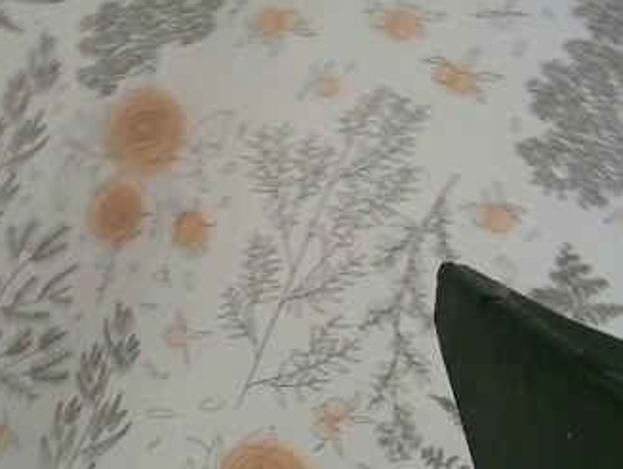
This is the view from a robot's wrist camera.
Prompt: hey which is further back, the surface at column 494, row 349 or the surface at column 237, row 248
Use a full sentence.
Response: Between the surface at column 494, row 349 and the surface at column 237, row 248, the greater distance from the camera belongs to the surface at column 237, row 248.

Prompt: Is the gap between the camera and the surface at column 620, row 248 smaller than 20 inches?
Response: yes

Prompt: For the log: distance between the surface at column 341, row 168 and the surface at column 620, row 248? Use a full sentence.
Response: The Euclidean distance from the surface at column 341, row 168 to the surface at column 620, row 248 measures 4.6 inches.

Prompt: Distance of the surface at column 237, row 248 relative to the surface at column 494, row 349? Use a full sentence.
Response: As the crow flies, the surface at column 494, row 349 to the surface at column 237, row 248 is 8.9 inches.

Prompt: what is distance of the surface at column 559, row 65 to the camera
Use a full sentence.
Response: The surface at column 559, row 65 appears at a camera distance of 13.0 inches.

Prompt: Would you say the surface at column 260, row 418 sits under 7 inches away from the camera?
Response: no

